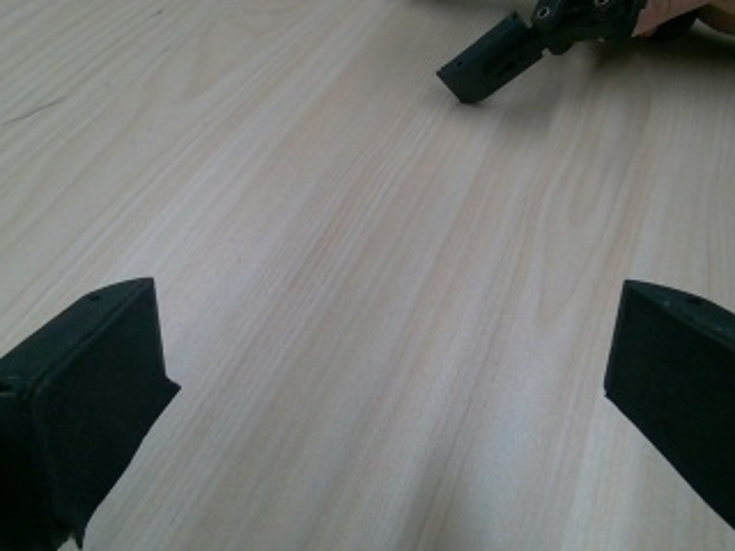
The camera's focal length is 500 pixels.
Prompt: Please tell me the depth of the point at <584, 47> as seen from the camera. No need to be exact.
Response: 275 mm.

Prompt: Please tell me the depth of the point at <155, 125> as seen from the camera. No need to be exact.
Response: 217 mm.

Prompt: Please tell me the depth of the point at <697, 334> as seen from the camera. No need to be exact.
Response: 77 mm.

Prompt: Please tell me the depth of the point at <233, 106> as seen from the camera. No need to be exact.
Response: 228 mm.

